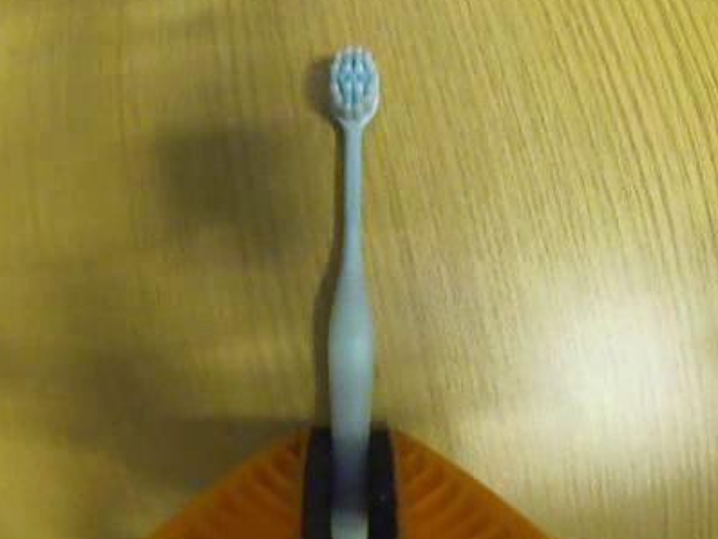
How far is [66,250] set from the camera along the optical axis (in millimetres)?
160

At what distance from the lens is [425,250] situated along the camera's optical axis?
0.499 ft

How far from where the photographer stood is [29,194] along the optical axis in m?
0.161

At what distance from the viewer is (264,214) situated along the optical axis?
0.156m

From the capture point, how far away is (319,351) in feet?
0.511

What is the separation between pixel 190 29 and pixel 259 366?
117mm

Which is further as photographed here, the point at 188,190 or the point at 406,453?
the point at 188,190

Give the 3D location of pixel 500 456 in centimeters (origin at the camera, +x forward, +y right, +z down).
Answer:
(14.9, 3.8, 5.9)

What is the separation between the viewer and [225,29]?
0.159 meters

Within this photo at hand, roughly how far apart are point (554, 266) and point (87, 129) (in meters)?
0.146

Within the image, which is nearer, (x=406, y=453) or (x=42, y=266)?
(x=406, y=453)

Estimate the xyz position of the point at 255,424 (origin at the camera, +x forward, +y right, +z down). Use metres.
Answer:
(0.156, -0.029, 0.050)

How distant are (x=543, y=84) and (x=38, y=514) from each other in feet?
0.732

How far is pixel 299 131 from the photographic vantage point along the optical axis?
6.14 inches

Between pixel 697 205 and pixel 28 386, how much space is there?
212 millimetres

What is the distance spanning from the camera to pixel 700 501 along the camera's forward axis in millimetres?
147
